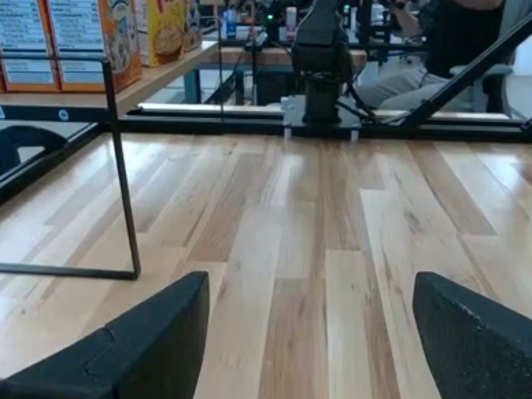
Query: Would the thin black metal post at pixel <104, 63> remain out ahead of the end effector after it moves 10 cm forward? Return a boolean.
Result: True
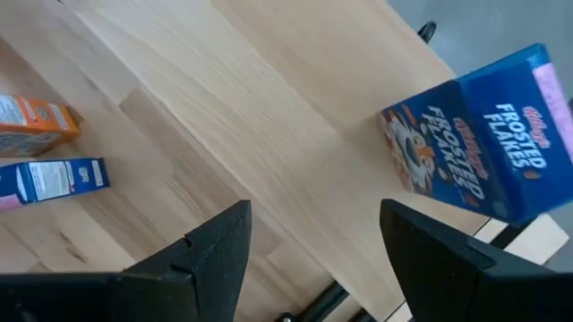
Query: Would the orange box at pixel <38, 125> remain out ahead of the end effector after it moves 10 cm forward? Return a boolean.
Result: True
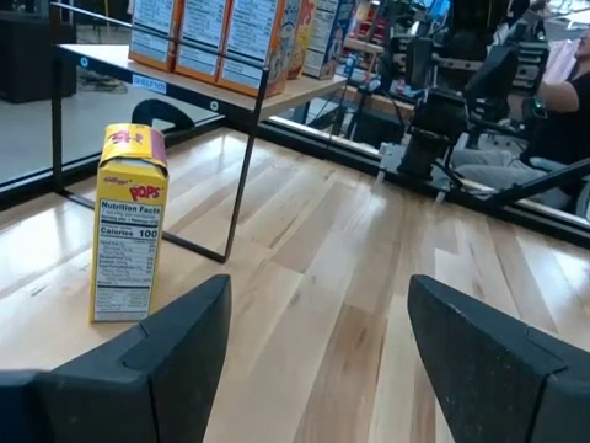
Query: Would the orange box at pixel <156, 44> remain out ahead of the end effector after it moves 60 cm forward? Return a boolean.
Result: False
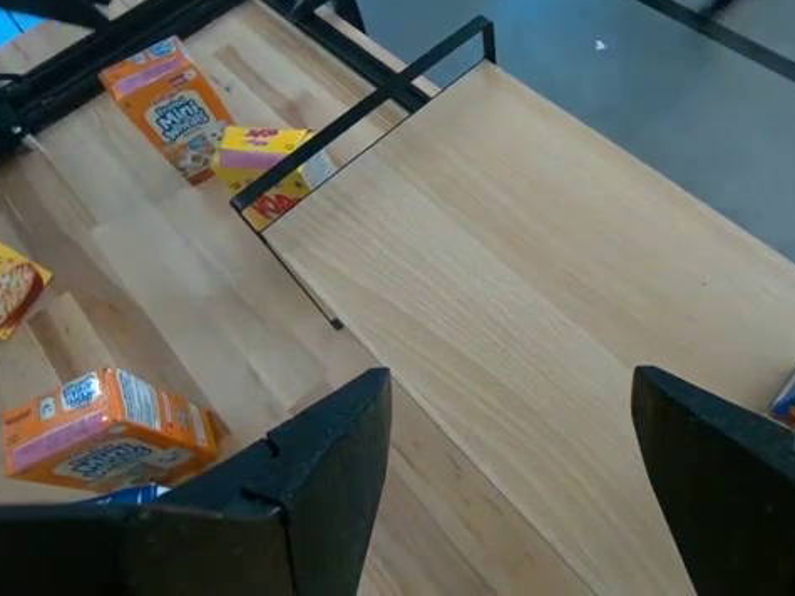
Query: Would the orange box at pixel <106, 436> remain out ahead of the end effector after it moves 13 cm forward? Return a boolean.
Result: True
